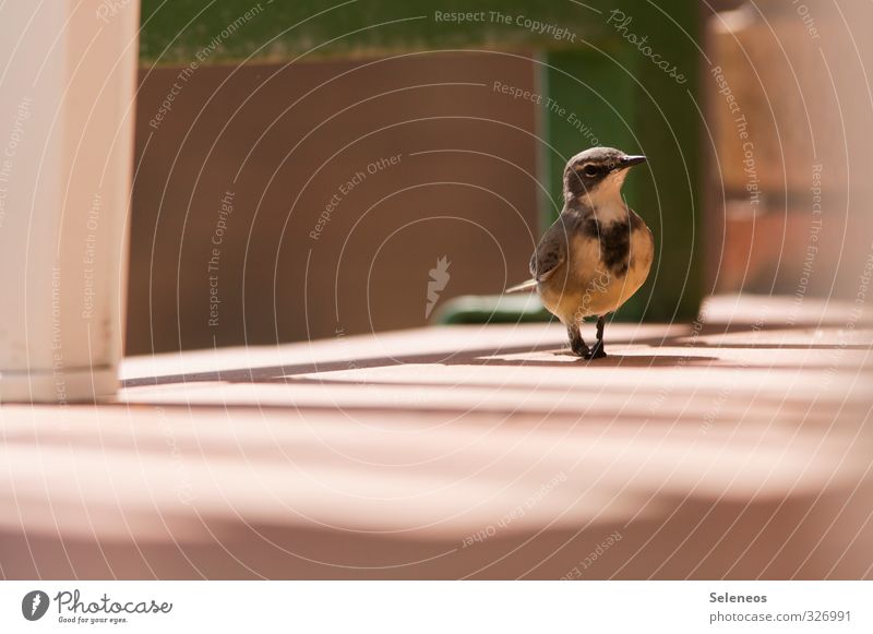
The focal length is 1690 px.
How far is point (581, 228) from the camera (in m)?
0.85
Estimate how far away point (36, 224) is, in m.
0.79
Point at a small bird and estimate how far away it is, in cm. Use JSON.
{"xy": [592, 248], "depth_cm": 84.6}
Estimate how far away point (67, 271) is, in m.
0.80
